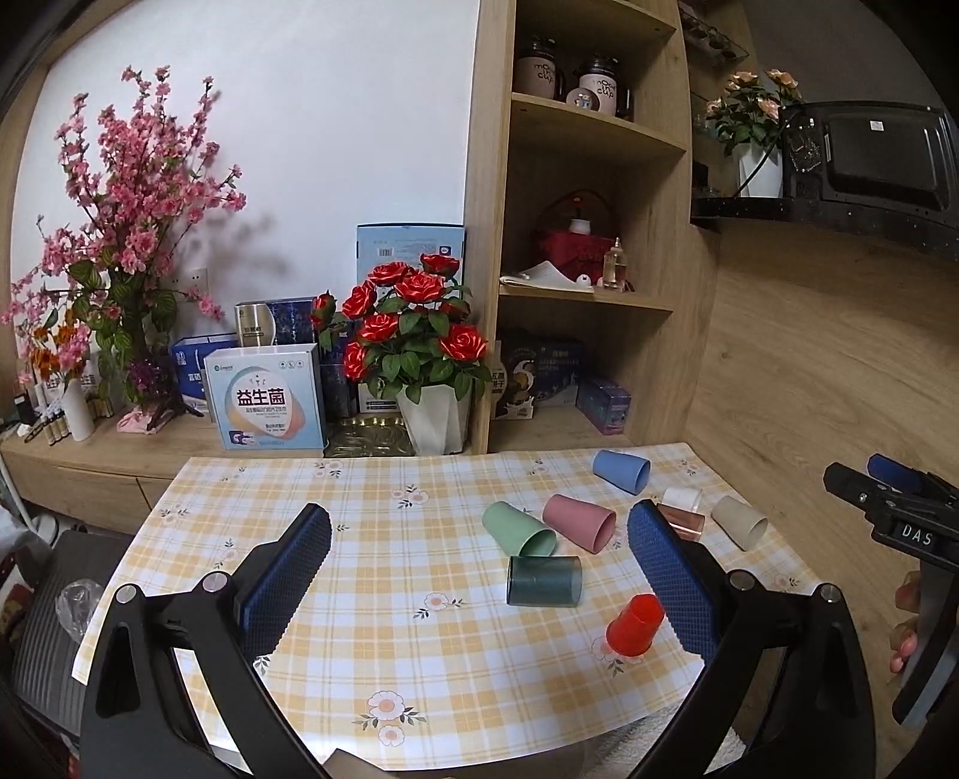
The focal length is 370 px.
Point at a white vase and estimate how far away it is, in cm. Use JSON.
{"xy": [437, 420], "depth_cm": 74.8}
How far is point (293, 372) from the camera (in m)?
0.723
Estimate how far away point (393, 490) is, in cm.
65.2
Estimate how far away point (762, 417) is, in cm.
60.3
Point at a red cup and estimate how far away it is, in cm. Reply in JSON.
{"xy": [630, 634], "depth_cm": 34.0}
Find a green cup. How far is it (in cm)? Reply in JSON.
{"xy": [521, 534], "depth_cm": 48.0}
